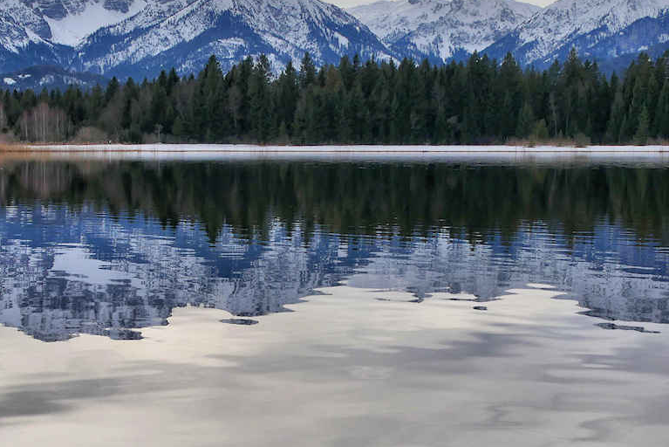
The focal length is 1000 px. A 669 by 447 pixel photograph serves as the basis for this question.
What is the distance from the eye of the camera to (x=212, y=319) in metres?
17.0

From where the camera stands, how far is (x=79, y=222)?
34.3 meters

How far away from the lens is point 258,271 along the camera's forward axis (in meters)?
22.9

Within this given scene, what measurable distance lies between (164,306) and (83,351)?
12.9 ft

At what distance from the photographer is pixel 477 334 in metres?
16.0

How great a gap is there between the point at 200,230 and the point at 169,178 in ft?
106

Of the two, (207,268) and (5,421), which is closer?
(5,421)

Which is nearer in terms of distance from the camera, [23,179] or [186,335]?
[186,335]

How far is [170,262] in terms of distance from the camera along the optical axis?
24.2 meters

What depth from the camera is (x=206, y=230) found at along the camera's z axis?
102 feet

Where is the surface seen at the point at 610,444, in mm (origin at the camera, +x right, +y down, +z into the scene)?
(2840, 2287, 10344)

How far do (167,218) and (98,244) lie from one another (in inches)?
298

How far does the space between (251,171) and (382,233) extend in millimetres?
43388

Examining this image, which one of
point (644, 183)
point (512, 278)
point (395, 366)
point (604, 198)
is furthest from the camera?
point (644, 183)

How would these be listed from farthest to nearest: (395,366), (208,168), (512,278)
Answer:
(208,168) > (512,278) > (395,366)

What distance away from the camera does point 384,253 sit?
86.3 feet

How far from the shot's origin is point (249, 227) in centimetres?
3219

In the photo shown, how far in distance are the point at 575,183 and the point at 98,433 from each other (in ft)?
169

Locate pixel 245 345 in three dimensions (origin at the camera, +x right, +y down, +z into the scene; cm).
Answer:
(-135, 184, 1499)

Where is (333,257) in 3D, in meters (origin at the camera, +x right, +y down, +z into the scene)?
(-0.03, 0.86, 25.43)

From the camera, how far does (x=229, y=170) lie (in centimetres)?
7475

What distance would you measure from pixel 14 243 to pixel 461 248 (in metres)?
12.5
